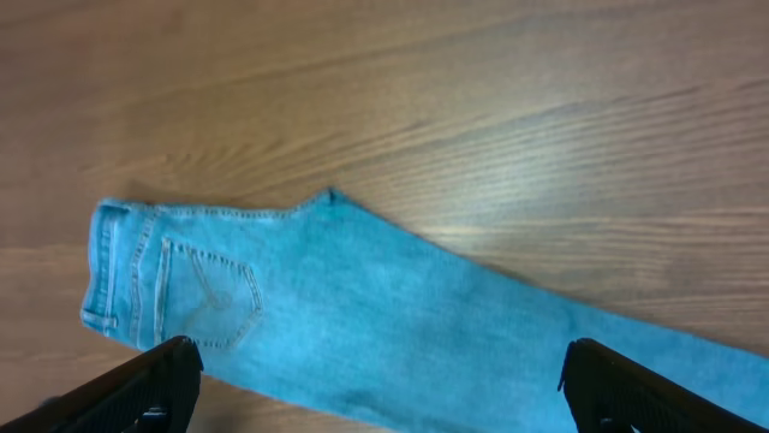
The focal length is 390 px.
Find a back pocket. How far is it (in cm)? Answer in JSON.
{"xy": [209, 301], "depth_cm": 50.0}
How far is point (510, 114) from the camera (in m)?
0.418
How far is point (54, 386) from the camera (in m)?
0.602
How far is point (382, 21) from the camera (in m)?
0.462
